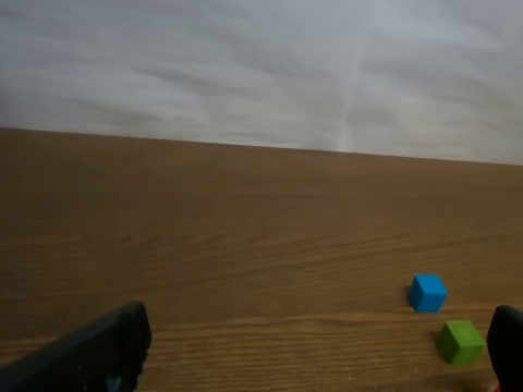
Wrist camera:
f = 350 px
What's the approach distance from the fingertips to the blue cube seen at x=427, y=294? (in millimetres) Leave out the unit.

201

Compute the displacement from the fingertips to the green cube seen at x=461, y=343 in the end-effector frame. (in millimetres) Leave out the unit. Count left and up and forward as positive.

(-114, -168, +146)

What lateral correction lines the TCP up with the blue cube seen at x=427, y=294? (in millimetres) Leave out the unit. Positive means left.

-98

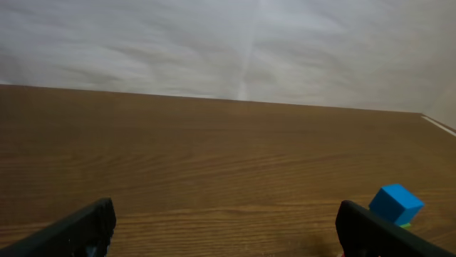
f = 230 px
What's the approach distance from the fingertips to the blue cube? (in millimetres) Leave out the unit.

151

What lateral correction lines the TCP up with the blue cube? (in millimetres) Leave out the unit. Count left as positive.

-203

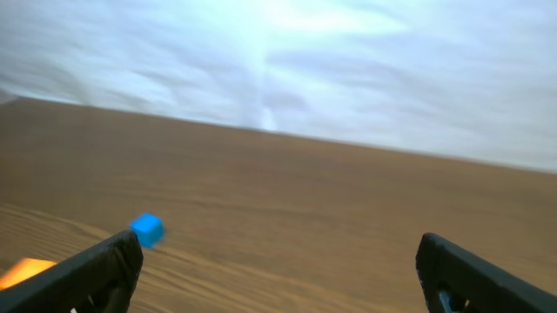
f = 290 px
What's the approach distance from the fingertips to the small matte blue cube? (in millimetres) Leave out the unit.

184

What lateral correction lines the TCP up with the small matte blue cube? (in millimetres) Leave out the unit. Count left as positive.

+158

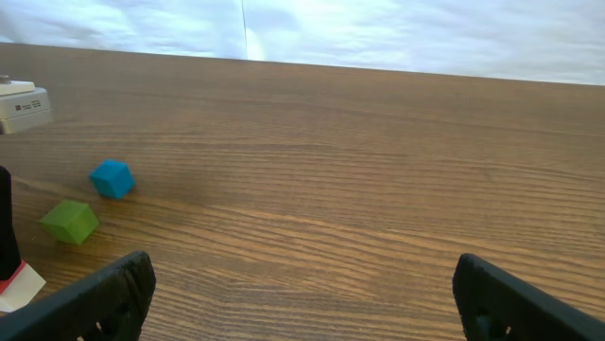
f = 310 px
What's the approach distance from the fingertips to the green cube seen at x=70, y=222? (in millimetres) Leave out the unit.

133

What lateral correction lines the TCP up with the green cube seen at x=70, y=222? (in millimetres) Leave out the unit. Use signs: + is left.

+198

